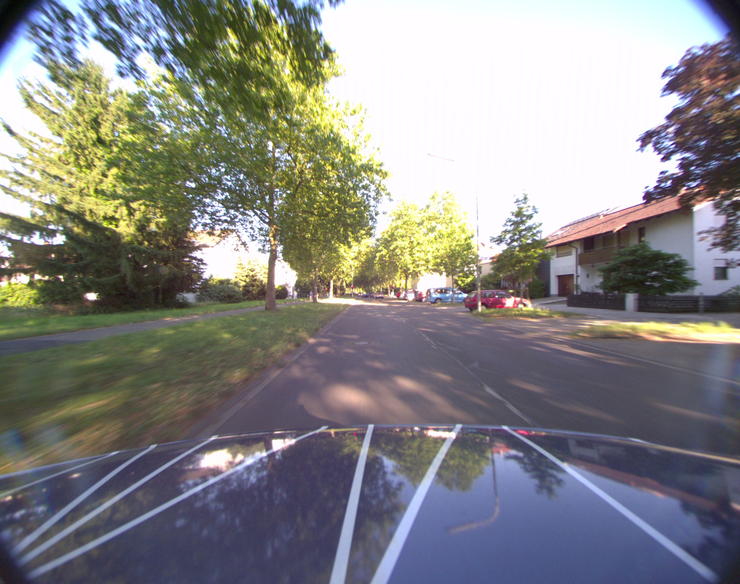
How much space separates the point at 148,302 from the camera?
77.7 feet

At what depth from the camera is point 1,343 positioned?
765 centimetres

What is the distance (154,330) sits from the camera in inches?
416

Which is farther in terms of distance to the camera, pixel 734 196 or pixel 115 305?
pixel 115 305

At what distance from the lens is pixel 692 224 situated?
51.5 feet

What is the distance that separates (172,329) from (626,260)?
23.3m

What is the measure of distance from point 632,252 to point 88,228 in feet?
116

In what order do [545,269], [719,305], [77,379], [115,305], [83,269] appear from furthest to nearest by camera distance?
[545,269]
[115,305]
[83,269]
[719,305]
[77,379]

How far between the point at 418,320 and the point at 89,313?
24.5 meters

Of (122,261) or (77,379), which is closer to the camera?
(77,379)

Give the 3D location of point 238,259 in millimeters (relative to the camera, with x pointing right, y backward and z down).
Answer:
(-24207, -47372, -6432)

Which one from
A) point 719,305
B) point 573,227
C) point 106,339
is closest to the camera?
point 106,339

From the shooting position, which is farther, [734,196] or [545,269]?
[545,269]

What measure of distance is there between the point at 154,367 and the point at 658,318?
1845 centimetres

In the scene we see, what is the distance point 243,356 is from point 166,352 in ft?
6.67

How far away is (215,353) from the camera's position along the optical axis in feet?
19.6

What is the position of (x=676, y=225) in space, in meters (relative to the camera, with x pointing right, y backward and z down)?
(19.38, -16.49, -4.39)

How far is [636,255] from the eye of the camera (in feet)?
49.7

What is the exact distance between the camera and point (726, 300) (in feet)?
49.3

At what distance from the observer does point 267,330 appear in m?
10.2

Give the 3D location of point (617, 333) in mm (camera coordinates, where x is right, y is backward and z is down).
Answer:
(7214, -7610, 1130)

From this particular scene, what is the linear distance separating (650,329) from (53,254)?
1315 inches

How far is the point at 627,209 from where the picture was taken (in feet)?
76.6
